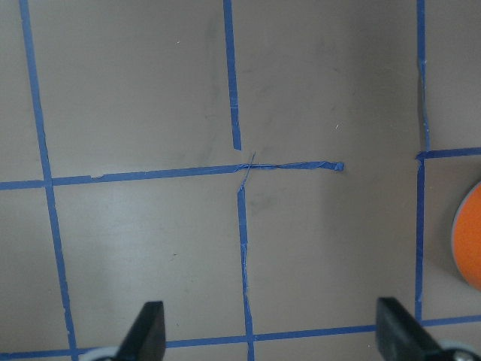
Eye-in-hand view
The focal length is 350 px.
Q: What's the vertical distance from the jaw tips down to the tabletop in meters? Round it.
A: 0.30 m
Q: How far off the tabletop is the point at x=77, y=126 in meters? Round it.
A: 0.00 m
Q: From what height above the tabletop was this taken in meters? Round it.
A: 0.45 m
